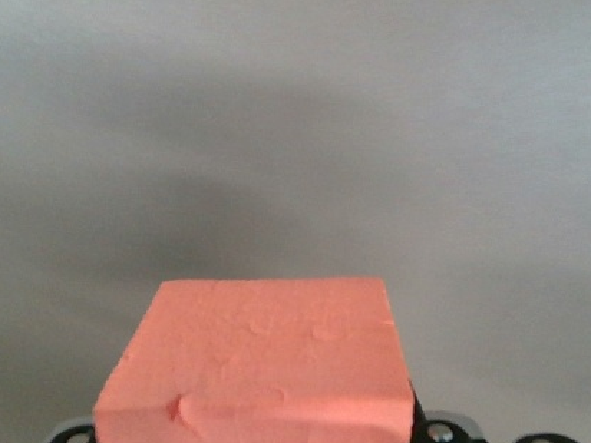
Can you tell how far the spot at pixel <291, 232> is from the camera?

Its depth is about 329 mm.

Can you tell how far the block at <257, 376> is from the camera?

Its depth is about 109 mm.

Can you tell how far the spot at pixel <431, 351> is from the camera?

Its depth is about 330 mm.

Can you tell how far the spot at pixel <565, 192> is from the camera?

Its depth is about 299 mm.

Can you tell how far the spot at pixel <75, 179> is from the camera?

Its depth is about 343 mm.

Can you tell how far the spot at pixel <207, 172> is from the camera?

Its depth is about 330 mm.

